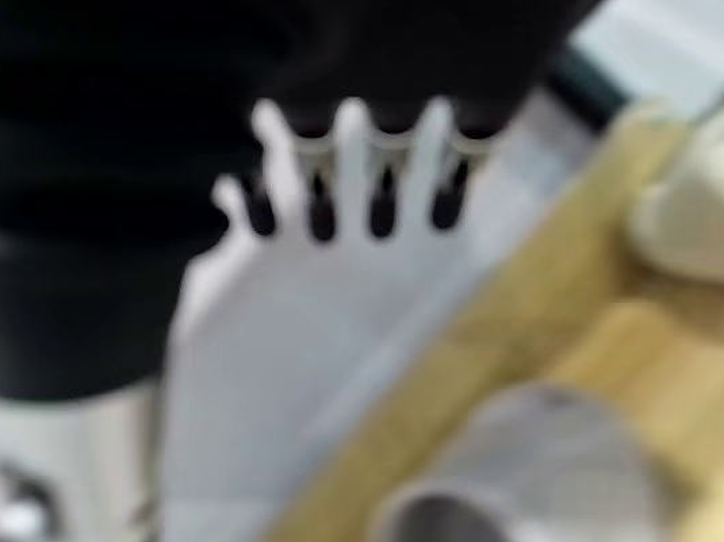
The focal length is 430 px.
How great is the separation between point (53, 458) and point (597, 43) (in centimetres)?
72.9

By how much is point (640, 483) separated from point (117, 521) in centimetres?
18.8

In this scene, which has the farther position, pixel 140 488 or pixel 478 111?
pixel 140 488

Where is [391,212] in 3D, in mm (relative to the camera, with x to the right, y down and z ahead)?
(13, -25, 185)

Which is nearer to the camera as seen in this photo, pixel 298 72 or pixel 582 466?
pixel 298 72

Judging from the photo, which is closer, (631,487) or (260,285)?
(631,487)

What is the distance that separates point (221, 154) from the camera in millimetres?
67

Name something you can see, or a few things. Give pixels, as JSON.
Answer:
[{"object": "grey slipper", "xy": [544, 496]}]

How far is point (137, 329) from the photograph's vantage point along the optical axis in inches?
3.98

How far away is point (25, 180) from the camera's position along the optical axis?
6.0cm

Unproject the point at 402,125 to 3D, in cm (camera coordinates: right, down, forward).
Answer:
(1.3, -4.5, 13.6)

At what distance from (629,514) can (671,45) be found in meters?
0.686

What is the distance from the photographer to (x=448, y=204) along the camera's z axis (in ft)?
0.520

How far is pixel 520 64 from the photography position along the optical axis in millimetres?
84

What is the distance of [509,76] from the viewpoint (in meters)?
0.086

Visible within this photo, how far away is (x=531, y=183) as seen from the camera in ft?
1.694

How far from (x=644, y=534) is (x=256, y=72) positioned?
18.0 cm

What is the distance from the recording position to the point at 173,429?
1.343ft
